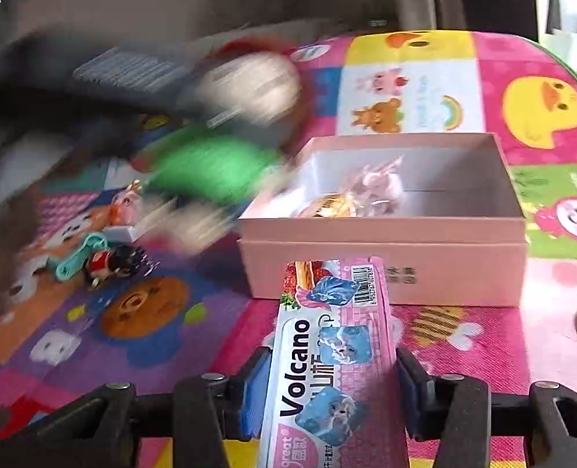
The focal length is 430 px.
1. Does point x=95, y=365 appear closer to the camera than the teal toy at pixel x=75, y=257 in this picture? (Y/N)
Y
2. checking depth order, the open pink box at pixel x=382, y=240 or point x=310, y=363 nearer the camera?
point x=310, y=363
3. farther from camera: point x=450, y=180 than point x=313, y=34? (Y/N)
N
4. Estimate the distance that separates the teal toy at pixel x=75, y=257 and the open pink box at pixel x=382, y=240. (Unit: centimeters)
33.0
